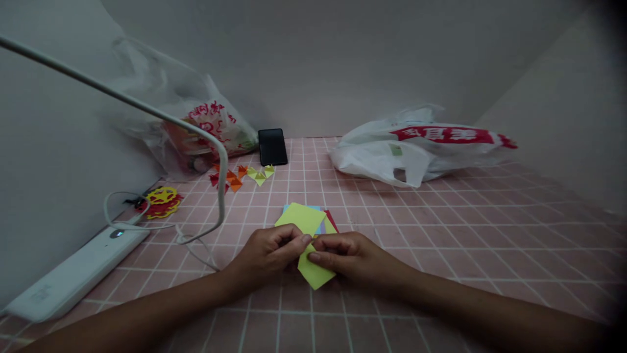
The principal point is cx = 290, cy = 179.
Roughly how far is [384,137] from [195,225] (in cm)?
48.9

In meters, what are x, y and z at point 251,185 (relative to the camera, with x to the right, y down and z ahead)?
(-0.095, 0.019, 0.376)

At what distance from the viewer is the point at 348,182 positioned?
1.202 feet

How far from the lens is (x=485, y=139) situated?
26.0 centimetres

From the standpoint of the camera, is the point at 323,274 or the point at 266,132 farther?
the point at 266,132

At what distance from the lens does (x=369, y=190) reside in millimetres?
343

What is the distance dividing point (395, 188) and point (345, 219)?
162 mm

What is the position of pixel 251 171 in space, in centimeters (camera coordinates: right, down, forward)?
(-10.6, -2.9, 41.9)

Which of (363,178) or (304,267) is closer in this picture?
(304,267)

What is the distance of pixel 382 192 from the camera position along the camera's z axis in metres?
0.335

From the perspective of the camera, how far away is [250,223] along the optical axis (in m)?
0.293

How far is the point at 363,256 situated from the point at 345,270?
0.028m

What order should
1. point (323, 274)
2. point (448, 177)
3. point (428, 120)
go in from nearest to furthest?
1. point (323, 274)
2. point (448, 177)
3. point (428, 120)

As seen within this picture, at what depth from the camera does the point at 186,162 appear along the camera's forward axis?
0.374 m

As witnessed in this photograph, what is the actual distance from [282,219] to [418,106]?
55.4cm

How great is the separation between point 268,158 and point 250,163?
0.060 m

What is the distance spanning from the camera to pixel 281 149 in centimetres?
44.6

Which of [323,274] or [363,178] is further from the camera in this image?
[363,178]

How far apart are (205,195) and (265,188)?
0.142 meters

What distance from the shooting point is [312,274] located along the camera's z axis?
0.189 m

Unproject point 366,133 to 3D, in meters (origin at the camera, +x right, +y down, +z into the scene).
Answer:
(0.196, -0.155, 0.391)

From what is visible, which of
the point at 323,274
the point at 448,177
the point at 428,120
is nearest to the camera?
the point at 323,274

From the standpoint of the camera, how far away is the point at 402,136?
34.8cm
